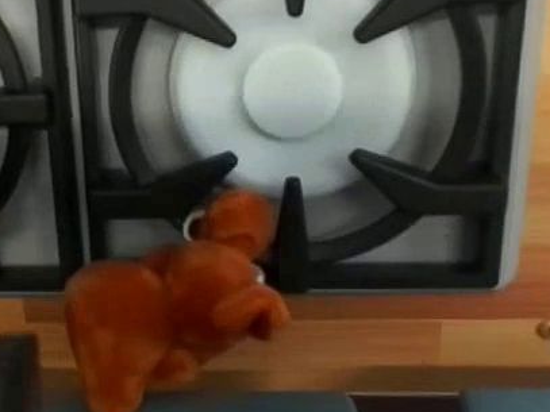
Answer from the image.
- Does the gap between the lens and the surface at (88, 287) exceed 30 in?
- No.
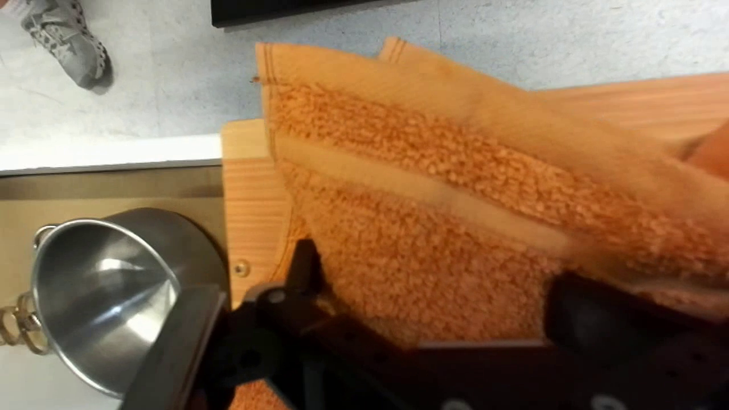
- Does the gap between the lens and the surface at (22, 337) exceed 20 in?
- No.
